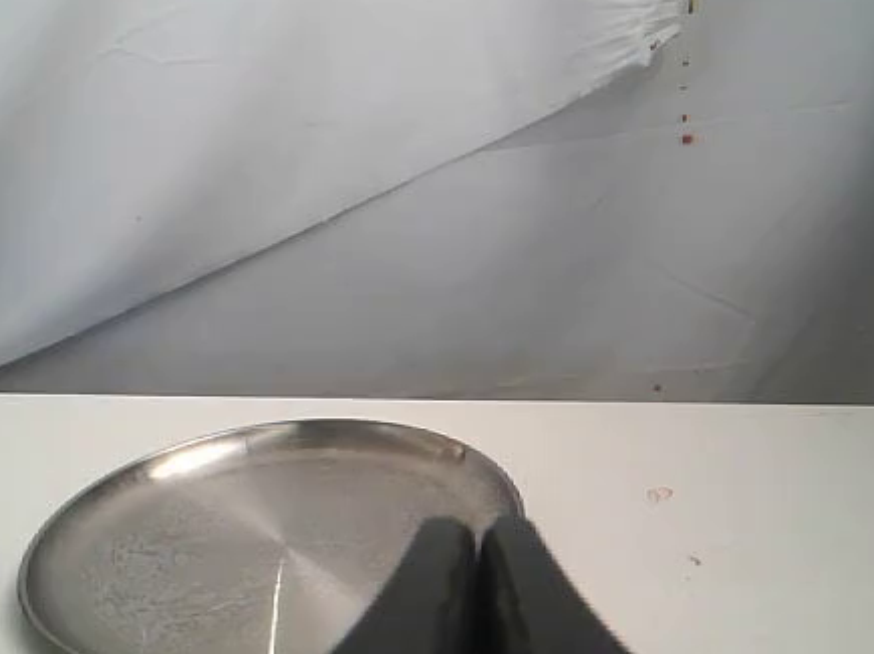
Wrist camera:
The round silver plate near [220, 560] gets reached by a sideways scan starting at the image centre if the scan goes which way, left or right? left
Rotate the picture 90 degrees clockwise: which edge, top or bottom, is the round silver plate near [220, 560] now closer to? top
